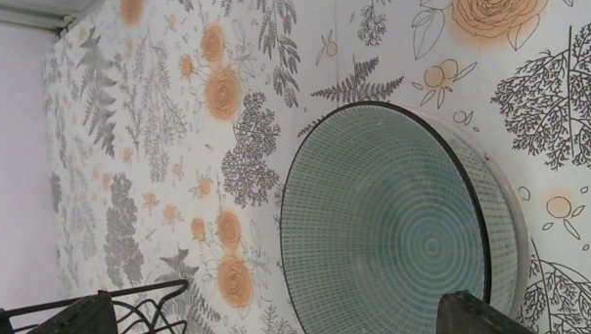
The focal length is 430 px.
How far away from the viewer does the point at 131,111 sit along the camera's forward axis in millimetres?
420

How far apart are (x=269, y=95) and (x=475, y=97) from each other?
0.447ft

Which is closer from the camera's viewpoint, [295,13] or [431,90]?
[431,90]

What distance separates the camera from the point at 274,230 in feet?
0.971

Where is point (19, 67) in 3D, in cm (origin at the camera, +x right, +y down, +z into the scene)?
(-38.9, -14.0, 56.5)

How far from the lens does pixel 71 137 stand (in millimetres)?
524

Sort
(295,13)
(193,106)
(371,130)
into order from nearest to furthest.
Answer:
1. (371,130)
2. (295,13)
3. (193,106)

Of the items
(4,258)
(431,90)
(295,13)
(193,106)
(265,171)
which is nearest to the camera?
(431,90)

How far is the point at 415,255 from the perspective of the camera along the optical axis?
21.2cm

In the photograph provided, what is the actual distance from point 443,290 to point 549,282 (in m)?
0.043

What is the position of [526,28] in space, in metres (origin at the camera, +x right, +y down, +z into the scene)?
(0.101, -0.061, 0.190)

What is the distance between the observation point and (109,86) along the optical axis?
45.0 centimetres

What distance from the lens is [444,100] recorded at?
0.215 meters

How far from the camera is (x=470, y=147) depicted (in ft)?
0.658

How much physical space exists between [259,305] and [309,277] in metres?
0.116

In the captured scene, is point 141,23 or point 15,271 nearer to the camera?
point 141,23

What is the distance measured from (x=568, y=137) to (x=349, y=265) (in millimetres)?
111

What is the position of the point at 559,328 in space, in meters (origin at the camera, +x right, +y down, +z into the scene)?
(0.113, 0.069, 0.189)

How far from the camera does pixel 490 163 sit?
0.198 metres

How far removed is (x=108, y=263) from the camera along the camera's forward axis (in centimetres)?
47.3

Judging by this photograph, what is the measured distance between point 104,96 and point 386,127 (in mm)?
376

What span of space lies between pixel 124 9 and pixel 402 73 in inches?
12.63
